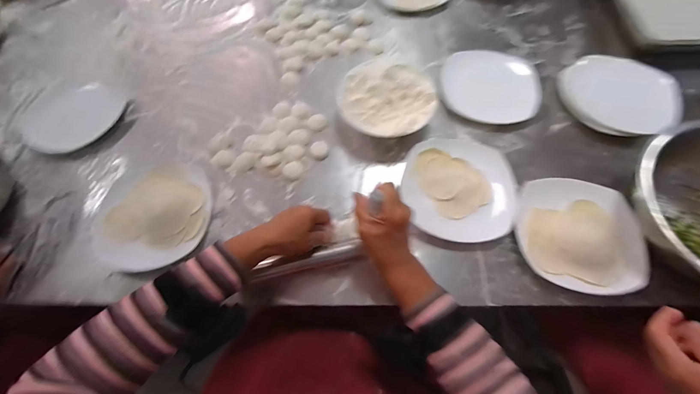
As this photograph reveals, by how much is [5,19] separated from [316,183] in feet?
2.866

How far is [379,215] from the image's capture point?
375 mm

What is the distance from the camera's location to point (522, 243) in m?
0.456

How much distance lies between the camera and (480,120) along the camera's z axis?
0.576 metres

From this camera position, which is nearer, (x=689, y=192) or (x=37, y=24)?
(x=689, y=192)

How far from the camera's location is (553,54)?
65.0 cm

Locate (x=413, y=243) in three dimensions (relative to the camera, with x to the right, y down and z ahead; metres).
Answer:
(0.101, 0.074, 0.468)

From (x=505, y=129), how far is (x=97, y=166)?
77.1 centimetres

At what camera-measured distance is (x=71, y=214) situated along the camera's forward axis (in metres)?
0.520

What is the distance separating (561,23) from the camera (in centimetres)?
68.0

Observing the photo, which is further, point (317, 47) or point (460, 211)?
point (317, 47)

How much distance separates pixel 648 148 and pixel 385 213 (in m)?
0.441

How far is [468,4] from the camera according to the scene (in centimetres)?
70.3

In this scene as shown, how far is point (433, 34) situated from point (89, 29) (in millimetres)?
773

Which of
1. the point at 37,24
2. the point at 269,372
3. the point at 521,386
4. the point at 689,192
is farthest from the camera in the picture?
the point at 37,24

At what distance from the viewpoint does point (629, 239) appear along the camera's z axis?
1.463ft

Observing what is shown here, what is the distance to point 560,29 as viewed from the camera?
2.209 feet

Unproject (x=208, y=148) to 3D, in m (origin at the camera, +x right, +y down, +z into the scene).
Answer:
(-0.270, -0.093, 0.565)

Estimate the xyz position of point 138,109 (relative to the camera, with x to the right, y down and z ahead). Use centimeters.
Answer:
(-43.5, -18.0, 60.7)

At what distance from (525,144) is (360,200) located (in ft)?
1.164

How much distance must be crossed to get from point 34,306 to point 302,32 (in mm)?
696

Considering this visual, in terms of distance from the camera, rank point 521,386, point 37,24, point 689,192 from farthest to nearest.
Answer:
point 37,24, point 689,192, point 521,386

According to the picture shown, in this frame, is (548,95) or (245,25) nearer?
(548,95)
